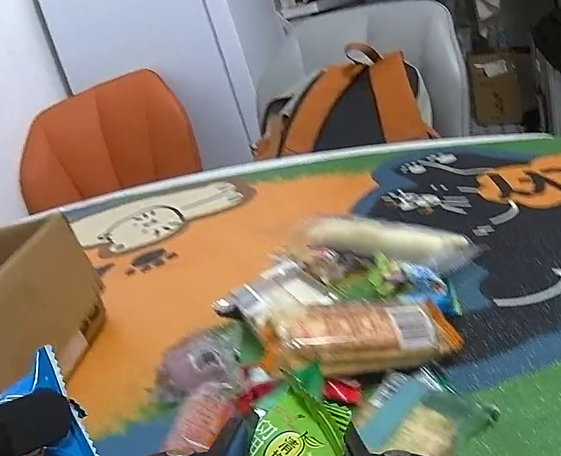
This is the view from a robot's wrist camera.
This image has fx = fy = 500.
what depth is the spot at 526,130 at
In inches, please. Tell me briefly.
Roughly 99.5 inches from the viewpoint.
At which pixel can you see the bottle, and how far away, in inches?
I don't see any bottle in this image.
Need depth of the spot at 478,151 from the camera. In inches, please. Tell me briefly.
20.7 inches, roughly.
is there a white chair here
yes
